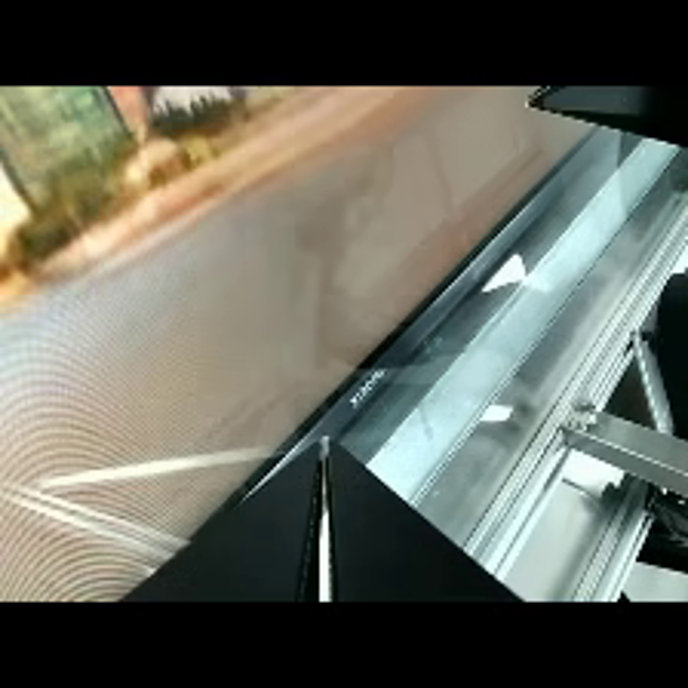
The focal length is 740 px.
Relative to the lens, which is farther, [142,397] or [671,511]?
[671,511]

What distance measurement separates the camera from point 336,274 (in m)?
0.34

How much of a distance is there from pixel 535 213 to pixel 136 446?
331 millimetres

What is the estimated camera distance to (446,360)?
0.40m

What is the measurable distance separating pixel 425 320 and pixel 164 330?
169 mm

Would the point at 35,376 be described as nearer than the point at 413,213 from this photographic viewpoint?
Yes

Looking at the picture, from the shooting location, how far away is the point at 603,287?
0.55 metres

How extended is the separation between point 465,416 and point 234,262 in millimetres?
174

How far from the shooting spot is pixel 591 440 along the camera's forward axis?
443 millimetres

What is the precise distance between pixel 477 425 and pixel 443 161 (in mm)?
149

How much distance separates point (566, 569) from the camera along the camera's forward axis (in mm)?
495

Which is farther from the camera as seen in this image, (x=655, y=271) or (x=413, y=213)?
(x=655, y=271)

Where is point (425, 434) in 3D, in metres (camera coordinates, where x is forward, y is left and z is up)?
(0.381, -0.054, -0.041)

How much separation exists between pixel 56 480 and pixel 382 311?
0.19 meters

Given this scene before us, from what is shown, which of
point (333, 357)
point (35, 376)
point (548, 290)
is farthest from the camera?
point (548, 290)

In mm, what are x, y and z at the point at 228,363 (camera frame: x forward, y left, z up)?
(297, 37, -3)

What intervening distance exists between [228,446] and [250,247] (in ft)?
0.27

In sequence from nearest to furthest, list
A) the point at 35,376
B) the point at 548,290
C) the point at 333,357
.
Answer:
the point at 35,376
the point at 333,357
the point at 548,290

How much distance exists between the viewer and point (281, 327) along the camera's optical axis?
317 mm

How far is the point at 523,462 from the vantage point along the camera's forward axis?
0.46m

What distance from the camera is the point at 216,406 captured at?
0.29m

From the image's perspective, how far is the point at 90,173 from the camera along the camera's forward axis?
25.0 cm

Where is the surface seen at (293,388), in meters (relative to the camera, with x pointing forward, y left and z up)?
(0.326, 0.012, -0.014)
